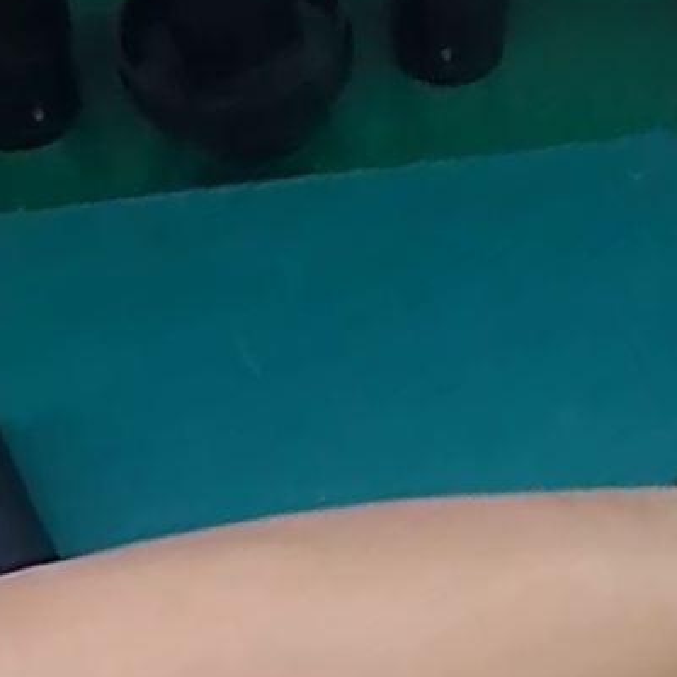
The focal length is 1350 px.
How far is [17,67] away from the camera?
2.002ft

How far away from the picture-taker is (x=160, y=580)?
0.770 feet

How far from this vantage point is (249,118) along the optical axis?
1.945 feet

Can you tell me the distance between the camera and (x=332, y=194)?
571 mm

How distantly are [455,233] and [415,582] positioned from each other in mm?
344

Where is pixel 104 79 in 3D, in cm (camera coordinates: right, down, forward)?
(-10.4, -11.6, 61.6)

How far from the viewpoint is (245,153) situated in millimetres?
605

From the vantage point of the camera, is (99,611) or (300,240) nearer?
(99,611)

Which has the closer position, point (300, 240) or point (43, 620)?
point (43, 620)

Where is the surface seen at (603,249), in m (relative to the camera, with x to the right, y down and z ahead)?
(0.114, -0.039, 0.576)

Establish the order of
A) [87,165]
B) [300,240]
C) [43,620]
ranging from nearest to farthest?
1. [43,620]
2. [300,240]
3. [87,165]

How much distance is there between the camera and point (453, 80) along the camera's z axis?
2.078 feet

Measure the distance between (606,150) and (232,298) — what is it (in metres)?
0.17

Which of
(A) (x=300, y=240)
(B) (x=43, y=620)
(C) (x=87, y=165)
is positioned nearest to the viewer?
(B) (x=43, y=620)

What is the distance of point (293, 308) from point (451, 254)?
7.1 centimetres

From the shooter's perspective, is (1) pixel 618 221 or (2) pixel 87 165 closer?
(1) pixel 618 221

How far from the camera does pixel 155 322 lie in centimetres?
57.7

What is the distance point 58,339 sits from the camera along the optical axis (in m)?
0.58

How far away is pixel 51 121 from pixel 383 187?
0.17 meters

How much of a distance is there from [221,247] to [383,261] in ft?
0.22

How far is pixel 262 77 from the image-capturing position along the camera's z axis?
0.59 meters

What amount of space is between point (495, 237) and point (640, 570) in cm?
33.7

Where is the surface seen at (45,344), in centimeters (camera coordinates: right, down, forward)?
(-12.2, 0.2, 58.1)
